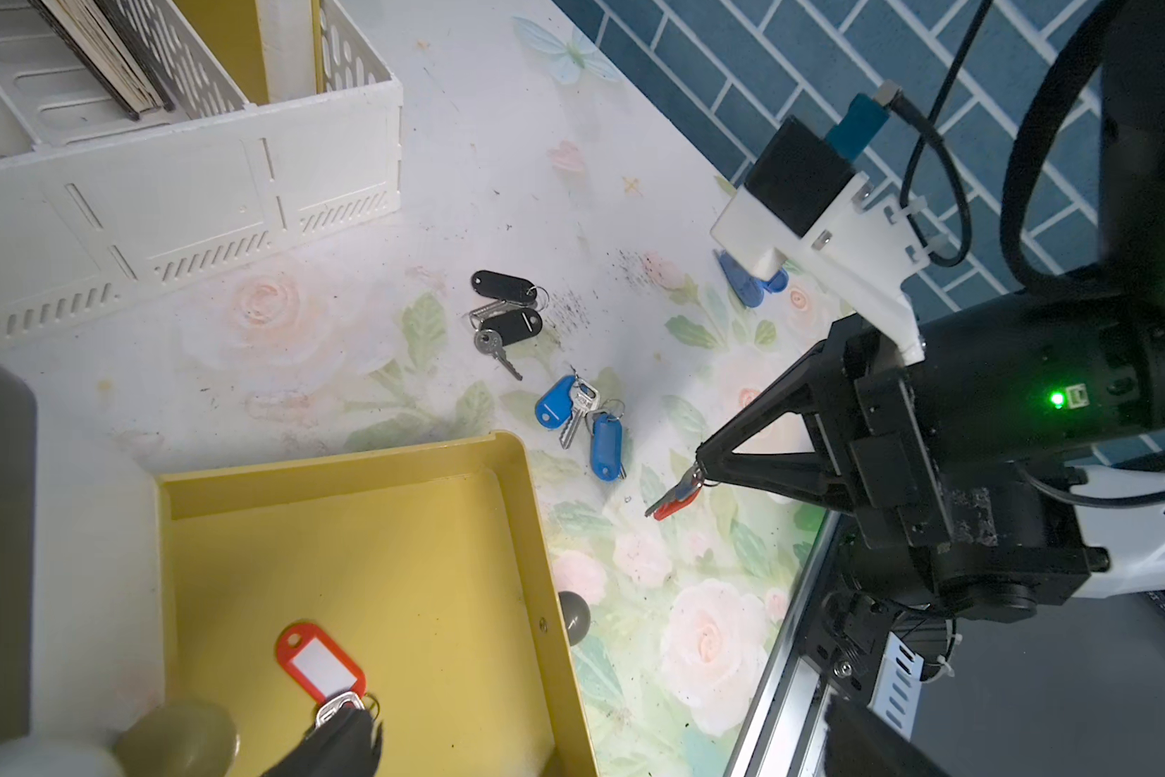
If a crop box centered on the red-tagged key near column 310, row 656 were slid until it was centered on the blue tag near column 606, row 445, would it slide right or left?
A) right B) left
A
Putting the red-tagged key near column 310, row 656 and the blue tag near column 606, row 445 in a lunchbox without changing their sideways order in the image, on which side does the blue tag near column 606, row 445 end up: left or right?
A) left B) right
B
